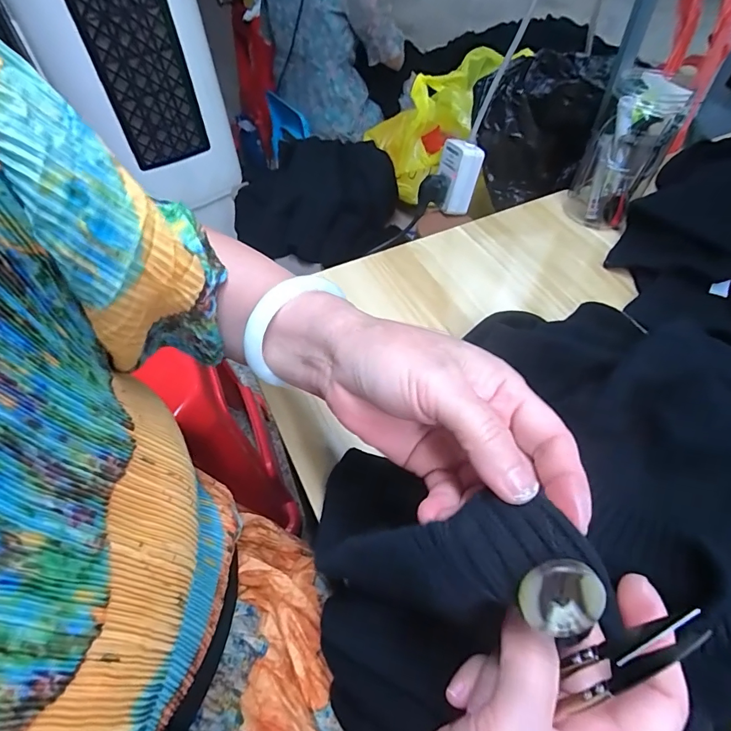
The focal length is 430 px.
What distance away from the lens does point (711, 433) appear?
1.028ft

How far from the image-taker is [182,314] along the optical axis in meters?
0.220

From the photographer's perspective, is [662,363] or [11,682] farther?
[662,363]

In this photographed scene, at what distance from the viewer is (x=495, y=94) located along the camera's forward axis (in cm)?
54.7

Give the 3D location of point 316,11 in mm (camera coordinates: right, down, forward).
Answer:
(-136, -987, 1209)

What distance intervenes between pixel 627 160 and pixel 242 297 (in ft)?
1.548

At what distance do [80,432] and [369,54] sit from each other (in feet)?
4.880

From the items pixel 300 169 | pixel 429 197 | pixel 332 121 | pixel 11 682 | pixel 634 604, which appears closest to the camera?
pixel 11 682

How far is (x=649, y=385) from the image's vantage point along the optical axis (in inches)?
12.64

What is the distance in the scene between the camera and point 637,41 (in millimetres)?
478

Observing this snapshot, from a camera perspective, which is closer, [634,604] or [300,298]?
[634,604]

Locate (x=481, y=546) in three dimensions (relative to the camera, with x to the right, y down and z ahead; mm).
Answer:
(40, 63, 152)

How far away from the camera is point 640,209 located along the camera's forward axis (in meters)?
0.501

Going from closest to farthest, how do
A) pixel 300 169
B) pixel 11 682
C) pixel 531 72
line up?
pixel 11 682
pixel 531 72
pixel 300 169

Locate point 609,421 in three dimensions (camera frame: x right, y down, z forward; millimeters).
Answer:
(186, 43, 332)

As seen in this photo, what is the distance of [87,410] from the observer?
0.179 meters

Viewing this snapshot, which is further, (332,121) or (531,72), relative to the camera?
(332,121)

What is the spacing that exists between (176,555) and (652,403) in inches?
13.02

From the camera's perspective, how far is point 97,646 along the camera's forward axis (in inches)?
6.57

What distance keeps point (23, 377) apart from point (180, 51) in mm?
1077

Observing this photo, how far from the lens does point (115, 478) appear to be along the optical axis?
0.183m

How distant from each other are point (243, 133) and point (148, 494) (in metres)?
1.853

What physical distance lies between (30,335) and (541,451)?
0.203 m
